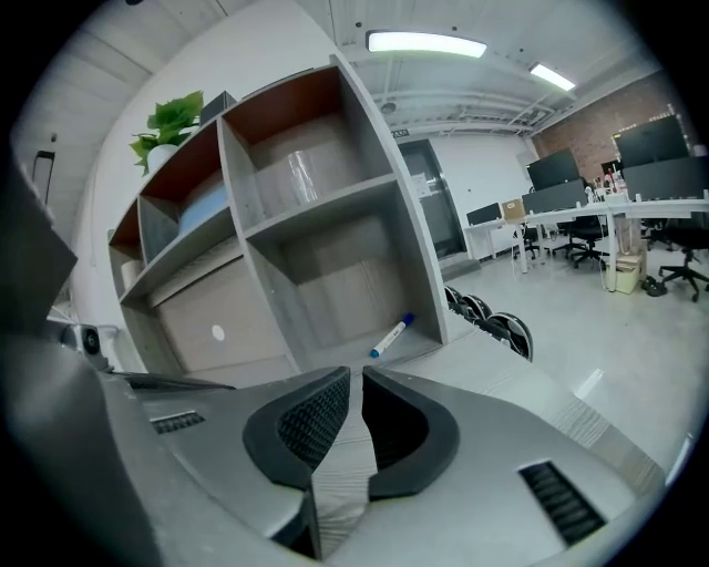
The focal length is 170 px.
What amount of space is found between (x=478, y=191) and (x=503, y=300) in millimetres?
2345

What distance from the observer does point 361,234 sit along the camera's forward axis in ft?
1.146

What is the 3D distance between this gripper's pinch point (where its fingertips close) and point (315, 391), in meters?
0.036

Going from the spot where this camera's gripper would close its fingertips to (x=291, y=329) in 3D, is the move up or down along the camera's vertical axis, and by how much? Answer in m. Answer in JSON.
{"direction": "down", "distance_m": 0.029}

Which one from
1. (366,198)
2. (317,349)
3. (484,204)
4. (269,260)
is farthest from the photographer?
(484,204)

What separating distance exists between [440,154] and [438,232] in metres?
1.511

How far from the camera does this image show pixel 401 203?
0.229 m

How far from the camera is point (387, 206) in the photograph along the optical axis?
30.3 cm

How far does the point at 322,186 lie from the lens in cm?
33.0

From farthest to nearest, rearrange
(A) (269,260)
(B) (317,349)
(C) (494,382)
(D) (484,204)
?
(D) (484,204) → (B) (317,349) → (A) (269,260) → (C) (494,382)

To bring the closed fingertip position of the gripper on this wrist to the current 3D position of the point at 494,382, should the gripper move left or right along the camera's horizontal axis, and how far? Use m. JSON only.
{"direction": "right", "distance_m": 0.169}

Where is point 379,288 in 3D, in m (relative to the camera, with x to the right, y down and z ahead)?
(0.056, 0.011, 0.368)

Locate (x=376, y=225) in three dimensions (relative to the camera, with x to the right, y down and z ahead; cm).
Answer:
(4.6, -12.5, 34.5)

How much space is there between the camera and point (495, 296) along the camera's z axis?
1.536 m

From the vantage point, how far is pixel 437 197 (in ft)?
8.726

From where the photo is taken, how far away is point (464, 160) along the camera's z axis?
2403 millimetres

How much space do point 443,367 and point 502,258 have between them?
136.79 inches

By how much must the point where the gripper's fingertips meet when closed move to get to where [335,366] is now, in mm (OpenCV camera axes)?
(-29, 103, 189)

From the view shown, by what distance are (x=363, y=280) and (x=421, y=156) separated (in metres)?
3.409

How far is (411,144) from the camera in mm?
2487

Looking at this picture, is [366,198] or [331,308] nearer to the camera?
[366,198]

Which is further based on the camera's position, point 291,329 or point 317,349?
point 317,349

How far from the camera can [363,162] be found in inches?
12.26

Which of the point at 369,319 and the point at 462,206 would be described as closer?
the point at 369,319

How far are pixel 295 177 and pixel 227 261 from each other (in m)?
0.262

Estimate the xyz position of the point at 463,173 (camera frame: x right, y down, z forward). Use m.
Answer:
(2.044, -2.068, 2.465)

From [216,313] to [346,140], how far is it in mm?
563
